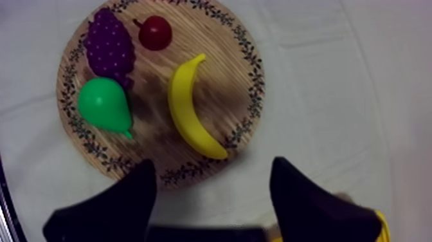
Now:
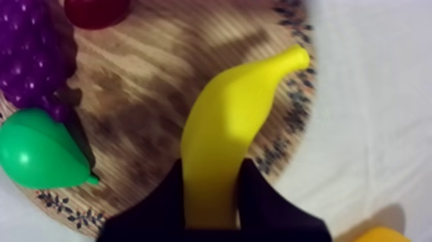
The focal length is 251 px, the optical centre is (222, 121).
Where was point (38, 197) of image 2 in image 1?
[83, 144]
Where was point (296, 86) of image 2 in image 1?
[254, 91]
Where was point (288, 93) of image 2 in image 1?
[249, 94]
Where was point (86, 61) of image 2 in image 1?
[140, 66]
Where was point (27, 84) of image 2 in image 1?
[113, 63]
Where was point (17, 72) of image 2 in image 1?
[110, 54]
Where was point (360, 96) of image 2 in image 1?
[296, 103]
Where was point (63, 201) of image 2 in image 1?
[103, 149]
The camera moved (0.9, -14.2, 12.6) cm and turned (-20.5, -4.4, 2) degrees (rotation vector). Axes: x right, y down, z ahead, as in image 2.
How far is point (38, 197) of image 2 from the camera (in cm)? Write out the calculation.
Match in image 1: (83, 144)
Lens distortion: too large to triangulate
Depth by eye ≈ 17.9 cm
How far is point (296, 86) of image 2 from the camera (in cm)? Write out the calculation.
Match in image 1: (254, 91)
Lens distortion: small
Without the rotation = (254, 91) rotated by (20.5, 4.4, -2) degrees = (276, -12)
Parallax in y = -12 − 86 = -98 px
Pixels from centre = -12 − 121 = -133 px
Depth = (focal length × move down − pixels from centre × move ahead) ÷ parallax = (251 × (-14.2) − (-133) × 12.6) ÷ (-98) = (-3564.2 − (-1675.8)) ÷ (-98) = -1888.4 ÷ (-98) = 19.3 cm
